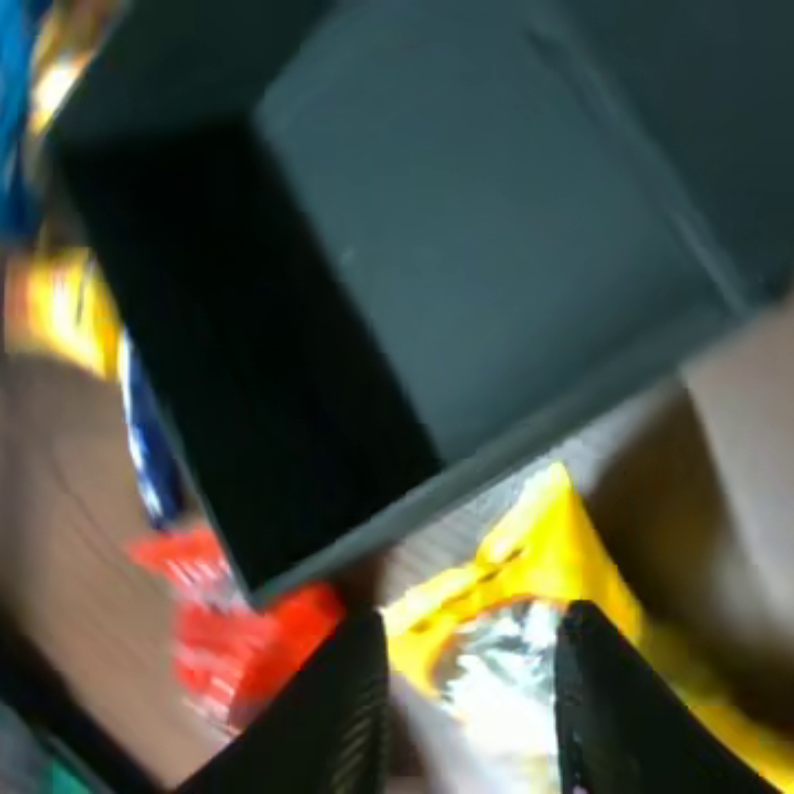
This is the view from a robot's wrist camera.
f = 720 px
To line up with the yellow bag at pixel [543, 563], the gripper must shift right.
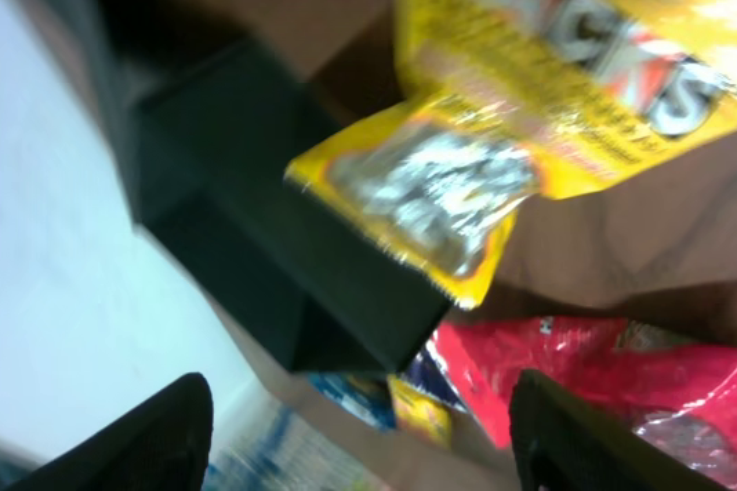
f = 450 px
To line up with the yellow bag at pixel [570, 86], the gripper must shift right.
